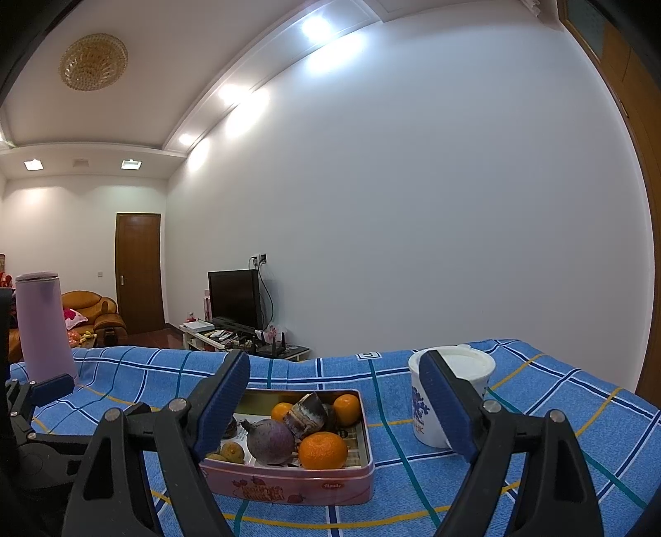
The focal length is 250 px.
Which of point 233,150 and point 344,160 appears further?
point 233,150

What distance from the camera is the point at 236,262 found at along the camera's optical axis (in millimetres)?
2208

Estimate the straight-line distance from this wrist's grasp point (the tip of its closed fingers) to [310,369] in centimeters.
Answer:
25.5

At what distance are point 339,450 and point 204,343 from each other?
7.140ft

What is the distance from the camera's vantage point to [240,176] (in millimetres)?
2145

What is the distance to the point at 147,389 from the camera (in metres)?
0.318

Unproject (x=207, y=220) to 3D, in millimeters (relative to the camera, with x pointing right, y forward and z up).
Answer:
(-1443, 2596, 730)

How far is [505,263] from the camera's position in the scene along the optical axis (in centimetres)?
93.2

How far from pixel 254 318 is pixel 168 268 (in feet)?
9.558

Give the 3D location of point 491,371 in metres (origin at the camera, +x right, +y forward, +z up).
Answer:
(0.162, 0.210, -0.089)

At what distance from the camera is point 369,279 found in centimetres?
137.8

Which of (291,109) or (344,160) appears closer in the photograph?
(344,160)

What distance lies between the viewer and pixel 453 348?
290mm

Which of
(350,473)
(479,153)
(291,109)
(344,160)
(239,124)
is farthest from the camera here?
(239,124)

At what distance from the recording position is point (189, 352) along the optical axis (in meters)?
0.392

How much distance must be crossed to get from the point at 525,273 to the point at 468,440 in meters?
1.138

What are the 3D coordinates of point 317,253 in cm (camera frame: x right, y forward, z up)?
(-10.0, 159.9, 19.3)

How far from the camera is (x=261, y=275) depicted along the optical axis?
1.959 meters

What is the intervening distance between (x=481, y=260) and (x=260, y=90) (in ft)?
8.412

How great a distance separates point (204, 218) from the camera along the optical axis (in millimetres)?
2651

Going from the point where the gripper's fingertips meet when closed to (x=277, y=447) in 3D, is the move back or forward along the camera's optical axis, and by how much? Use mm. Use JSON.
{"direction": "forward", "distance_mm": 79}

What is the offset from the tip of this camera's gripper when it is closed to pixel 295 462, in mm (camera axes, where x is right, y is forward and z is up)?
(-41, 90, -153)

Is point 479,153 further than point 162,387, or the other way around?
point 479,153

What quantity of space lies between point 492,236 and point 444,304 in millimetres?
398

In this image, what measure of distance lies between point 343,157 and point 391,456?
5.095ft

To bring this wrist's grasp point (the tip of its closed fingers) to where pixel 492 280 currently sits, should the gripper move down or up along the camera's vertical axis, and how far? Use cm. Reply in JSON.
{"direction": "up", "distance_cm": 5.3}

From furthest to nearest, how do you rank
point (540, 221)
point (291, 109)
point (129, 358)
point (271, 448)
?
point (291, 109)
point (540, 221)
point (129, 358)
point (271, 448)
